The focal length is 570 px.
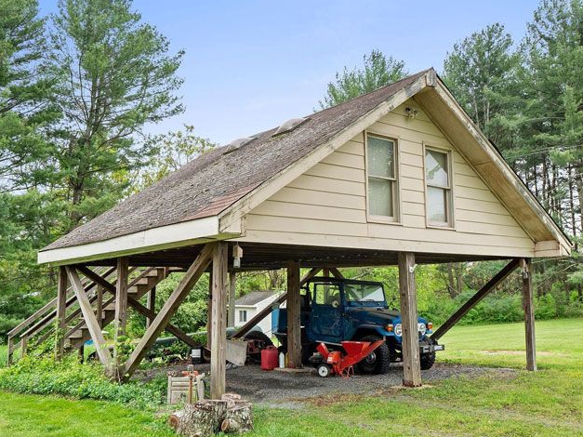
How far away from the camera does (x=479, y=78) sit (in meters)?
37.5

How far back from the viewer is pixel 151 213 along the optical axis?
375 inches

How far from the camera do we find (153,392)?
8.54 metres

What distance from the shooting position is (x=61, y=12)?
26662 mm

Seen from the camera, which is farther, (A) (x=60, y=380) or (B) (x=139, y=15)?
(B) (x=139, y=15)

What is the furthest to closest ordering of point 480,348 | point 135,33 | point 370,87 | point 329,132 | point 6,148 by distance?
point 370,87, point 135,33, point 6,148, point 480,348, point 329,132

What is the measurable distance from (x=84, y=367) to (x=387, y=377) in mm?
5738

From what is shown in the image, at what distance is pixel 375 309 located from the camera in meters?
13.0

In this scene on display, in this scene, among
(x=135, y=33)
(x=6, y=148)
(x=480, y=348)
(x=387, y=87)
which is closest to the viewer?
(x=387, y=87)

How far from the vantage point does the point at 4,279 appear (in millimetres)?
25971

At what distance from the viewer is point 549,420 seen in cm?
720

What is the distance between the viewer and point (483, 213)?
443 inches

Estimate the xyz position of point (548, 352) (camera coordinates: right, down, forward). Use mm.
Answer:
(7307, 3825, 16062)

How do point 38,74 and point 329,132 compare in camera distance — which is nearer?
point 329,132

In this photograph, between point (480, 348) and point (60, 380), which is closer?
point (60, 380)

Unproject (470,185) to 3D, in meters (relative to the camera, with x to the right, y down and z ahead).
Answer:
(3.53, -0.65, 11.11)

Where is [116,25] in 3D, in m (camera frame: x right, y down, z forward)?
(-8.33, -9.19, 27.12)

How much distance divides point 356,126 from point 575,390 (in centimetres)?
556

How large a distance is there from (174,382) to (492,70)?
34.8 meters

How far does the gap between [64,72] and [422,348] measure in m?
21.8

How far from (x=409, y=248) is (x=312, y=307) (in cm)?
402

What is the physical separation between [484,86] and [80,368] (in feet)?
103

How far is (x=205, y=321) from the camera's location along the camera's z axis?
23004 mm
